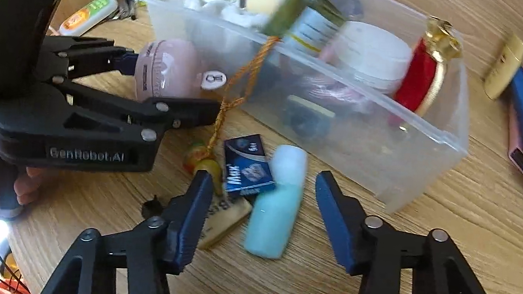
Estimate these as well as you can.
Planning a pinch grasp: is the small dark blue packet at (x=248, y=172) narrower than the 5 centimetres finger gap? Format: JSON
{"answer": true}
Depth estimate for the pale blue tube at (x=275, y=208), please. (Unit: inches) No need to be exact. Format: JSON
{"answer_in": 5}
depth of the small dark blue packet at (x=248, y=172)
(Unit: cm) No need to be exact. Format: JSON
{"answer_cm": 13}
